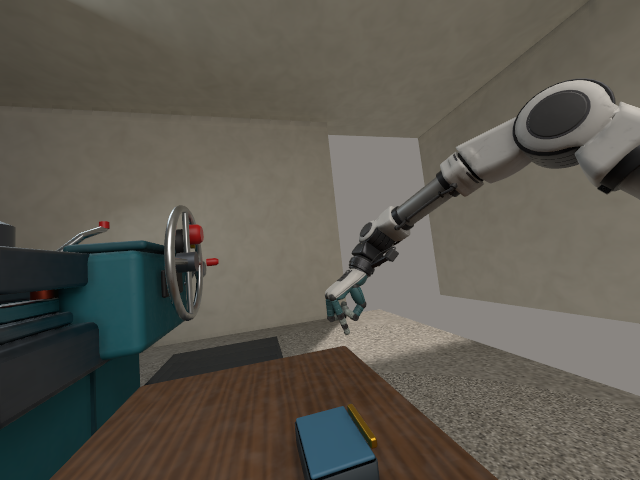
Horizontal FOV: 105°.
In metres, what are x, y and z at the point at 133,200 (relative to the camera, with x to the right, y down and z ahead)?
(-3.488, -0.739, 4.593)

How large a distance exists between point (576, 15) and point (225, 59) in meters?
5.203

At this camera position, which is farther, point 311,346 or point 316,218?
point 316,218

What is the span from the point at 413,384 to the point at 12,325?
2636mm

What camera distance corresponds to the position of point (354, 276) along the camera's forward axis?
571 mm

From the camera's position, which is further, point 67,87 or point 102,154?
point 102,154

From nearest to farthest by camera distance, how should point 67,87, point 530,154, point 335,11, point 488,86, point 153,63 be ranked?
point 530,154 < point 335,11 < point 153,63 < point 67,87 < point 488,86

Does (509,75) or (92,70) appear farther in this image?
(509,75)

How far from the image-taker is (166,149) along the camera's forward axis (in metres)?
4.834

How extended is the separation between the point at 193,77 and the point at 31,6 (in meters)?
1.739

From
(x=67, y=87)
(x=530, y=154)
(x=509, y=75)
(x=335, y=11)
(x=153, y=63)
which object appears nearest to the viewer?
(x=530, y=154)

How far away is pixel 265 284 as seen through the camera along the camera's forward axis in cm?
502.2

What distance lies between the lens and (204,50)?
3588 mm

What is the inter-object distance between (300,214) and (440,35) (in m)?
3.783

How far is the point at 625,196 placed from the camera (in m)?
3.234

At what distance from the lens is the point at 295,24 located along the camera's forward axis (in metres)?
3.338

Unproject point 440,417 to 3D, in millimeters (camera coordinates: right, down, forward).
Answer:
(884, 1302, 1801)

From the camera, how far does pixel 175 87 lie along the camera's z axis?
4.234 meters

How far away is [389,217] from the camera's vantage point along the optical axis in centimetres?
55.9

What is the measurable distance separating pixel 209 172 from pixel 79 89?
2264mm

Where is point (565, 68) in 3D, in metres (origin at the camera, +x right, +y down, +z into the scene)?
(3.730, -2.605, 3.731)

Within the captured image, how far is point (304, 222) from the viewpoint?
537.1 cm

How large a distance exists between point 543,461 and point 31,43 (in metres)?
6.584
